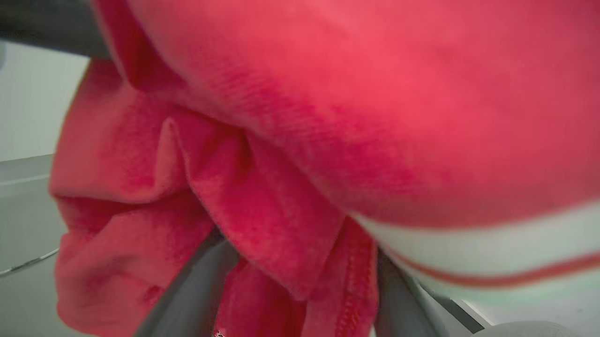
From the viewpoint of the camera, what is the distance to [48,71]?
45.3cm

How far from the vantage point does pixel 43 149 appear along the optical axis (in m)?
0.51

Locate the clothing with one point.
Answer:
[290, 117]

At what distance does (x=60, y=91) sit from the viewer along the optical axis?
0.50 metres
